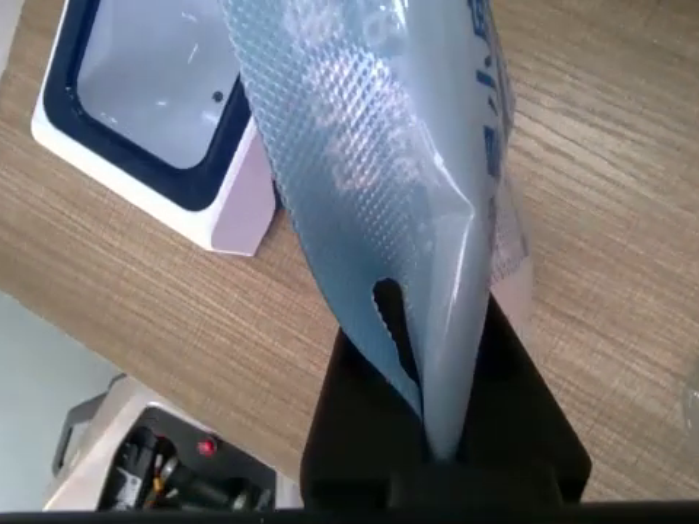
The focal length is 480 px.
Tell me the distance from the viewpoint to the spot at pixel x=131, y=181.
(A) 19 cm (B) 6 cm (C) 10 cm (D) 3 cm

A

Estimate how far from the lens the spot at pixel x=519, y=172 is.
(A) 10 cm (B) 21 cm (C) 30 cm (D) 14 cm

B

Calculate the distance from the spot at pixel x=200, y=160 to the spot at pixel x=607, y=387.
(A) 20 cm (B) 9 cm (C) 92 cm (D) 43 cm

A

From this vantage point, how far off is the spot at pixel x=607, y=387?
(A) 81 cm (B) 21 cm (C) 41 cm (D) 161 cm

B

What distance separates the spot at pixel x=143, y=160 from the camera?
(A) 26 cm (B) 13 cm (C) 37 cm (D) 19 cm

D

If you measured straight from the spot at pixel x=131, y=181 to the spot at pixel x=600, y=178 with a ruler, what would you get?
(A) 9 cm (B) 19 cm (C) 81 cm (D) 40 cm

B

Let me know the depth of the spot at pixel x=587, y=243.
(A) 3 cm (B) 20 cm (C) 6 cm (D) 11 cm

B

